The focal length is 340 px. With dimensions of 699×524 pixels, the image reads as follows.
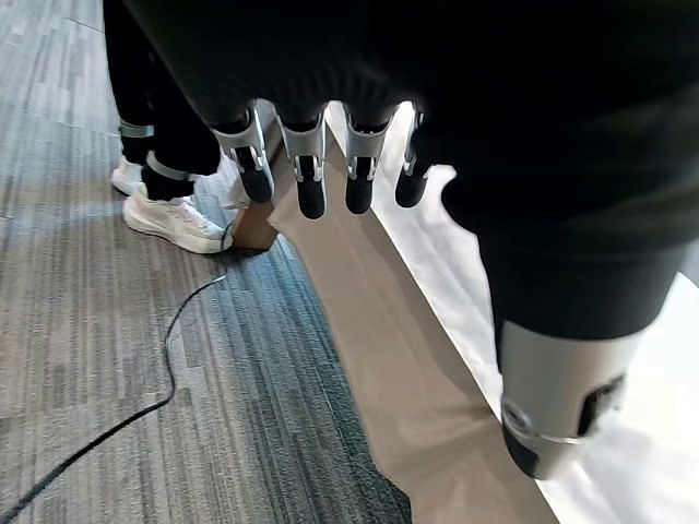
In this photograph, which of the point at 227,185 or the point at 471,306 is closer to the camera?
the point at 471,306

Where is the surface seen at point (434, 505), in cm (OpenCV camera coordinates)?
(8.5, 24.9, 38.1)

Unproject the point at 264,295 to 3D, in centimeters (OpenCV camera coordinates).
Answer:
(-24.0, 3.5, 88.8)

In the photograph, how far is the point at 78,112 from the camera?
3.366 feet

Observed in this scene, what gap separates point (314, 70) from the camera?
2.50 inches

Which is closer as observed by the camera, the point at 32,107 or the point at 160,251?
the point at 160,251

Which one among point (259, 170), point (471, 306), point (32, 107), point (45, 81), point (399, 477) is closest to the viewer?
point (259, 170)

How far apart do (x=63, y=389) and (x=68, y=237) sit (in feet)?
1.188

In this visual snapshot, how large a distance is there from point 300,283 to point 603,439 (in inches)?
31.57

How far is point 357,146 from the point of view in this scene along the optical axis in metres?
0.138

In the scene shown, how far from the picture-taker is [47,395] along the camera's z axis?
545 mm

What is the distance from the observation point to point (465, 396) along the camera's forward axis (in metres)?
0.358

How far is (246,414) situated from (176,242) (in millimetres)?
469

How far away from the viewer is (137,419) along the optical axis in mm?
580

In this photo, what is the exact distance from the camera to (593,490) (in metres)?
0.264

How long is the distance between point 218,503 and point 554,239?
0.665 metres

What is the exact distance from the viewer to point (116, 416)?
0.569 meters

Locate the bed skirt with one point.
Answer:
(392,349)
